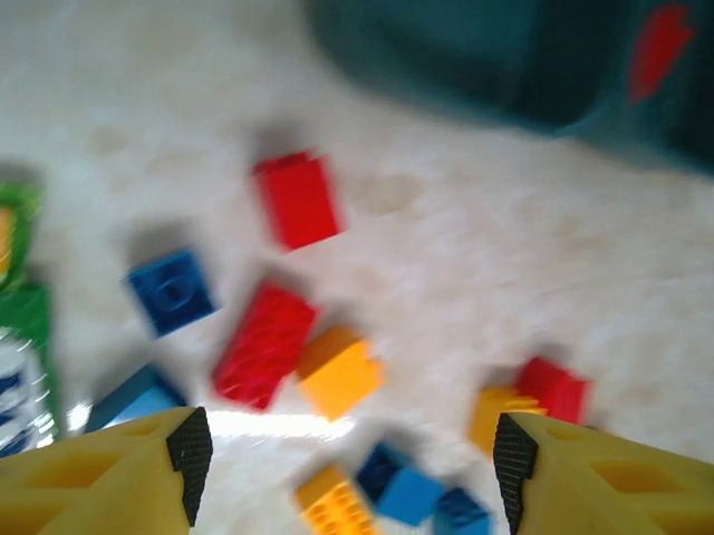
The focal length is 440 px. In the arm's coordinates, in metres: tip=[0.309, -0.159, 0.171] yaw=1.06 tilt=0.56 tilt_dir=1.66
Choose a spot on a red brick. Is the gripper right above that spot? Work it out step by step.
Red brick: at (658, 50)
Where the gripper would land: (219, 296)
Offset right in the image ≈ 0.292 m
Offset up in the image ≈ 0.153 m
Image right, in the arm's axes = (cos(yaw), sin(yaw)) = (cos(1.06), sin(1.06)) = (0.489, 0.872)
Image up, in the arm's axes = (-sin(yaw), cos(yaw)) = (-0.872, 0.489)
Move = offset right × image right + offset up × image up = 0.292 × (0.489, 0.872) + 0.153 × (-0.872, 0.489) = (0.009, 0.329) m
Target = tip + move = (0.309, -0.159) + (0.009, 0.329) = (0.318, 0.170) m
Distance to move = √(0.009² + 0.329²) = 0.329 m
Lined up (within 0.02 m)? 0.329 ≥ 0.02, so no
